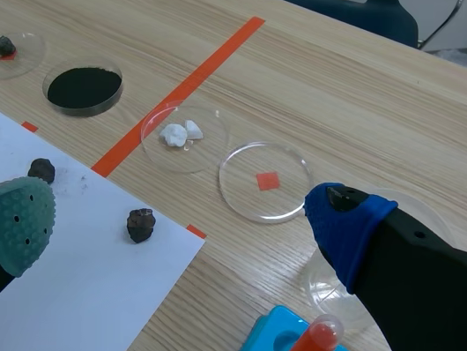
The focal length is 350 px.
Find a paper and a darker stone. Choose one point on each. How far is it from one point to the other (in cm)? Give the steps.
Paper: at (50, 338), depth ≈ 25.9 cm
Darker stone: at (42, 169), depth ≈ 31.9 cm
Offset across the image ≈ 13.5 cm
Depth offset = 31.9 - 25.9 = 6.0 cm
Straight-line distance = sqrt(offset across the image^2 + depth offset^2) = sqrt(13.5^2 + 6.0^2) = 14.8 cm
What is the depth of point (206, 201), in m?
0.33
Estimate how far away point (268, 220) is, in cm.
31.6
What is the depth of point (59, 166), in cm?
34.2
